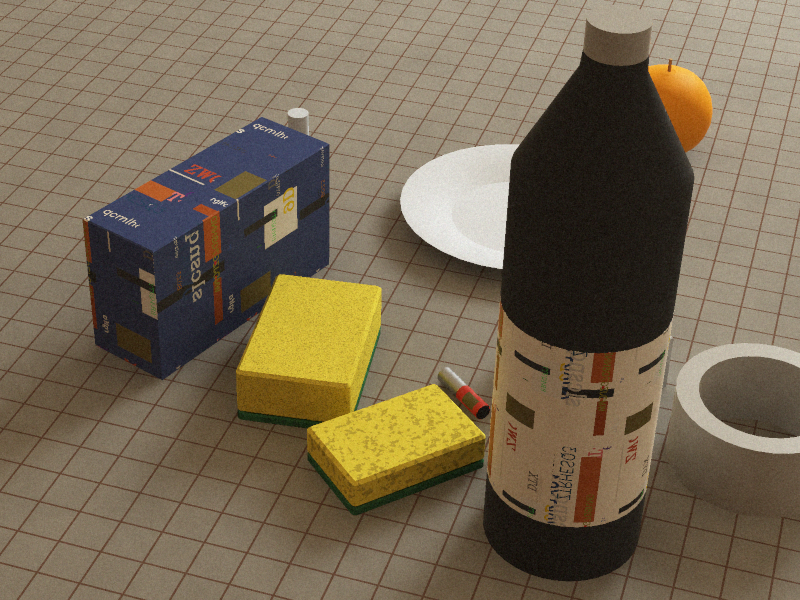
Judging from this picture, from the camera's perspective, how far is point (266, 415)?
3.157ft

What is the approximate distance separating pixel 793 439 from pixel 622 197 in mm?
237

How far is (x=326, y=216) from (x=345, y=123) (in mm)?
210

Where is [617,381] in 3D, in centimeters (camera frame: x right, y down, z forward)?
(10.7, 4.0, 78.7)

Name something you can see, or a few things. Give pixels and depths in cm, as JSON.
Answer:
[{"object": "sponge", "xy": [309, 351], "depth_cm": 96.4}, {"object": "box", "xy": [206, 244], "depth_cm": 98.1}]

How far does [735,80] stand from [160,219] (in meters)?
0.593

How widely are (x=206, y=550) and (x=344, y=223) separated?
344 mm

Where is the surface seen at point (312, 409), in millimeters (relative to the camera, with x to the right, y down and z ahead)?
(-52, 65, 952)

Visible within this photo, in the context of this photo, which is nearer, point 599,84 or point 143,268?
point 599,84

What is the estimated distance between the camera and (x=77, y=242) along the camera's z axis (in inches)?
44.18

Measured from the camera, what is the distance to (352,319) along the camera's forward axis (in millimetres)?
992

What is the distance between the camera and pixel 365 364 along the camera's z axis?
0.990 m

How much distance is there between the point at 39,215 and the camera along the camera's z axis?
45.26 inches

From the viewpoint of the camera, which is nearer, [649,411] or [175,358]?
[649,411]

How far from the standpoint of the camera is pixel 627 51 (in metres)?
0.713

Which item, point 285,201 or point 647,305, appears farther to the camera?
point 285,201

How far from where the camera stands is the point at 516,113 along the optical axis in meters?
1.295

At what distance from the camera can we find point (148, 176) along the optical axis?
3.931 feet
